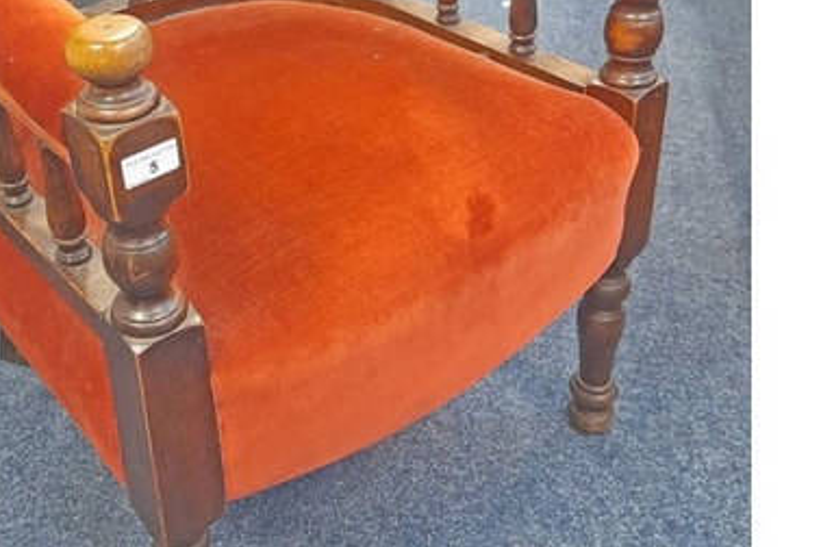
How far does the chair front leg at (x=155, y=341) lie from the point of view of this shot? Report lengths in meters.
~1.28 m
how long is the thing, the velvet seat cushion at (x=342, y=229)
Report lengths in meters.
~0.56 m
